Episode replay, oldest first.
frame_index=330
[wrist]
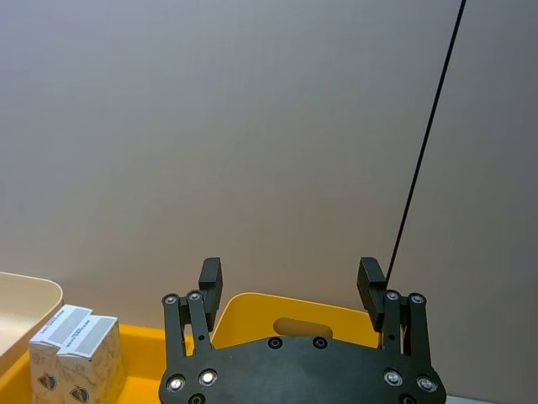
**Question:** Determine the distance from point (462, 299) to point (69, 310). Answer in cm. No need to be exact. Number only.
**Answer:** 48

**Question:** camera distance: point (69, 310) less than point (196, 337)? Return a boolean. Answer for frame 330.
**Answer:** False

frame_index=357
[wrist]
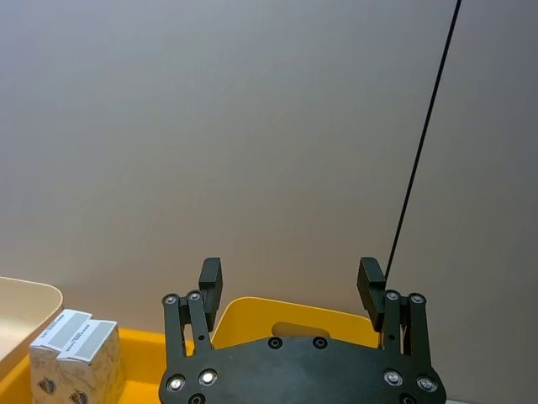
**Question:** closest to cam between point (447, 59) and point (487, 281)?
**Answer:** point (447, 59)

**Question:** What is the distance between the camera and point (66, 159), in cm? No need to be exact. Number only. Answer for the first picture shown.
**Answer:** 40

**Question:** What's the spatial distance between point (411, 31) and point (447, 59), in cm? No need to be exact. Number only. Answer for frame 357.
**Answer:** 5

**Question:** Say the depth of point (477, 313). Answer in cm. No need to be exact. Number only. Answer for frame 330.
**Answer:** 42

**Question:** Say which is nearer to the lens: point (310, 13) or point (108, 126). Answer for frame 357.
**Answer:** point (310, 13)

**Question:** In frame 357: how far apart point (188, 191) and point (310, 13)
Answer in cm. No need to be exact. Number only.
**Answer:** 24

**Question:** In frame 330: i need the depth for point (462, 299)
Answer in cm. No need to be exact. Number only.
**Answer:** 42

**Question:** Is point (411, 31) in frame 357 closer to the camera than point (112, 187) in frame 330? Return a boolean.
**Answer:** True

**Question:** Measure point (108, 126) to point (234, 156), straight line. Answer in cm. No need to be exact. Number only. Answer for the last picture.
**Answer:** 15

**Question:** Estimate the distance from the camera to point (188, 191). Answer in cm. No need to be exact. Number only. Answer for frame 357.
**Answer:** 41

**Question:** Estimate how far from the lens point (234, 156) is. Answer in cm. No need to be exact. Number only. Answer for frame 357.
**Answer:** 39

